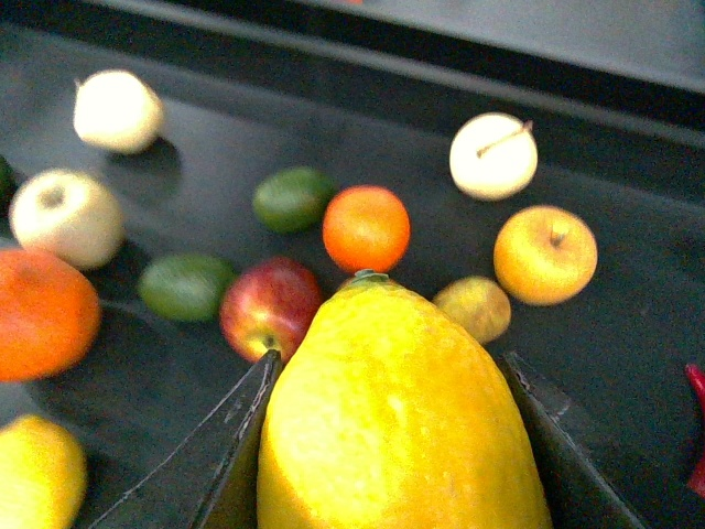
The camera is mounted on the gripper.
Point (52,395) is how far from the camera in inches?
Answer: 13.3 inches
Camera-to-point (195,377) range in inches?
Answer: 13.7 inches
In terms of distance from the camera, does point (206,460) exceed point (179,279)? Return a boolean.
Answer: false
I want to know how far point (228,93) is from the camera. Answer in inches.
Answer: 20.9 inches
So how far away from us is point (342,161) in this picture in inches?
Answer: 18.7 inches
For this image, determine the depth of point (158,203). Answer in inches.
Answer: 17.2 inches
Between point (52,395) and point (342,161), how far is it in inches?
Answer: 13.3 inches
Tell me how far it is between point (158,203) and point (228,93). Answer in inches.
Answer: 7.2 inches
